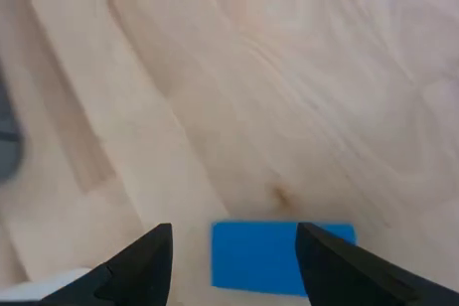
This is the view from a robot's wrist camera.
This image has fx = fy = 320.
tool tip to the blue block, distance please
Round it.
4 centimetres
